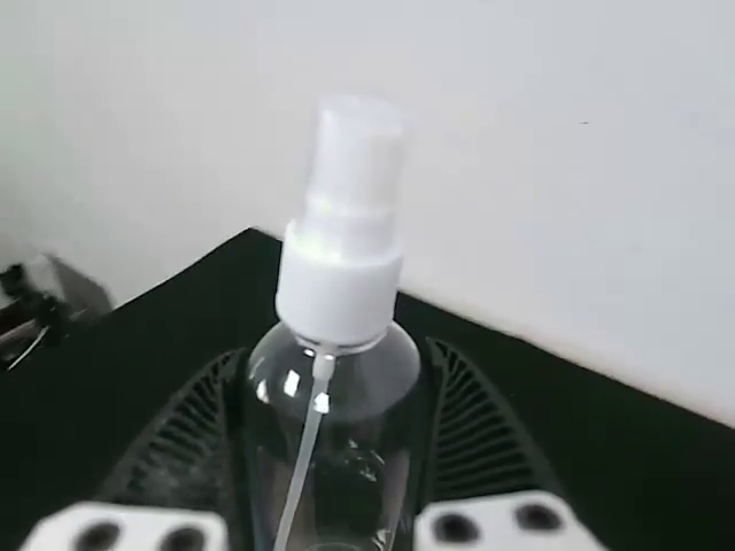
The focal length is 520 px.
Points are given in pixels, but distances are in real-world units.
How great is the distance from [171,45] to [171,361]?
278mm

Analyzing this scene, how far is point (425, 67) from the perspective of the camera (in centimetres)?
32.7

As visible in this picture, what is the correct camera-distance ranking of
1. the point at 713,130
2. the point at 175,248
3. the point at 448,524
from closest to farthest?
the point at 448,524 → the point at 713,130 → the point at 175,248

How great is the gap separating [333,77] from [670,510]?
0.331 metres

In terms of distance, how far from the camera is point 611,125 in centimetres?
27.7

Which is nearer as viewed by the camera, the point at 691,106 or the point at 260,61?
the point at 691,106

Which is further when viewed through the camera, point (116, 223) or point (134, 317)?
point (116, 223)

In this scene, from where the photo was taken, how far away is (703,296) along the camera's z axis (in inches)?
11.49

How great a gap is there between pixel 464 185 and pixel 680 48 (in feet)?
0.473

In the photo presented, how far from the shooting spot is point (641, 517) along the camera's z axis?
0.851ft

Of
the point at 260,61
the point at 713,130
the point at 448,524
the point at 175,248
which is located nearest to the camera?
the point at 448,524

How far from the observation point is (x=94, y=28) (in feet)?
1.691

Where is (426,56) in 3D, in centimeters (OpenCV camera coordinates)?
(4.0, -13.2, 32.2)

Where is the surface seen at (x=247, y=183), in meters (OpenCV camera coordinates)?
(-0.112, -0.086, 0.512)

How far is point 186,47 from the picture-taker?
1.477 feet

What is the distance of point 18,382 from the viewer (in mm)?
373

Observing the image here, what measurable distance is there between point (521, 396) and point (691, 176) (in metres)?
0.154

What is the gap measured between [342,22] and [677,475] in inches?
13.04

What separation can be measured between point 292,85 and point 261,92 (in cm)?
3.9

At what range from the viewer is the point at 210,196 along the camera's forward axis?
22.57 inches

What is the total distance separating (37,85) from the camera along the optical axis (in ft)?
2.231

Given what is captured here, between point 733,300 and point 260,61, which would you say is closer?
point 733,300

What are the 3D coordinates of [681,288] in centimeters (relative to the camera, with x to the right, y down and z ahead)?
(18.2, 1.0, 29.7)
